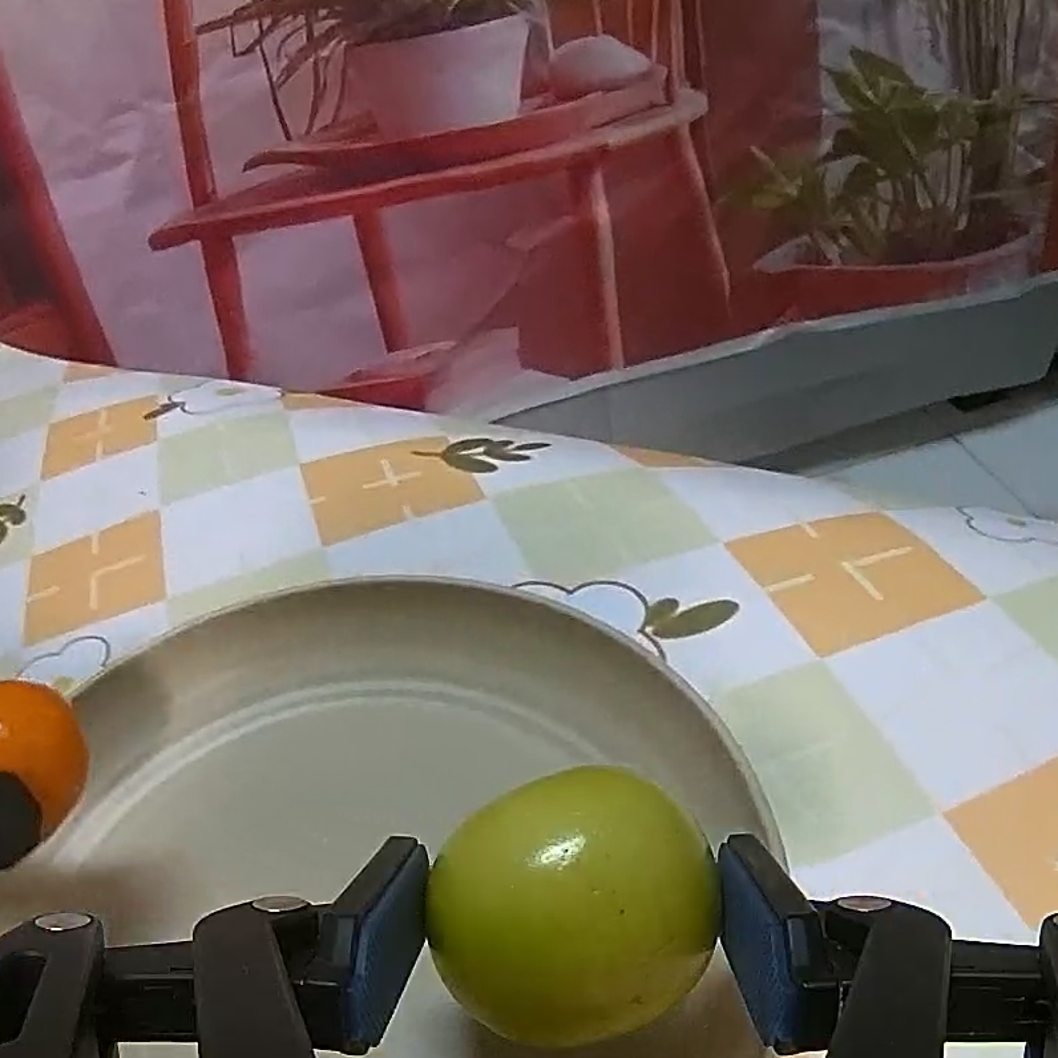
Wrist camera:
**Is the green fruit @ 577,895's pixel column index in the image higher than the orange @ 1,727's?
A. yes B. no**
A. yes

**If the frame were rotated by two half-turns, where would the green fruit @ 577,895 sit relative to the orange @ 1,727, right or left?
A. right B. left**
A. right

